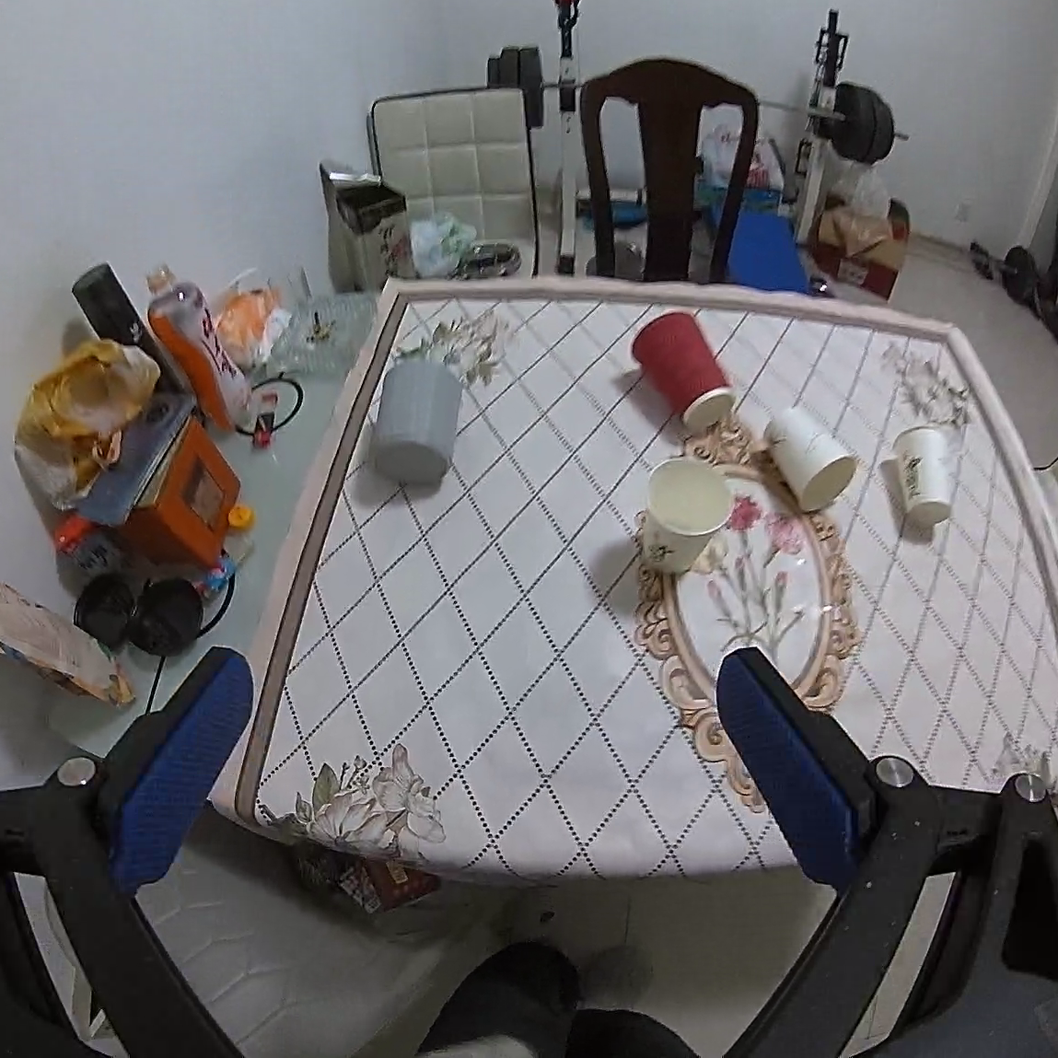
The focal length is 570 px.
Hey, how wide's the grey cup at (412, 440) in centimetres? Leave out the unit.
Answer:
7.6
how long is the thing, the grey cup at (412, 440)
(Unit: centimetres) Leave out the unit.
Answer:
12.5
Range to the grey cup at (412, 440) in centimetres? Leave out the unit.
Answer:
51.2
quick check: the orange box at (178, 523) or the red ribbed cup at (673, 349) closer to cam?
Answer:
orange box
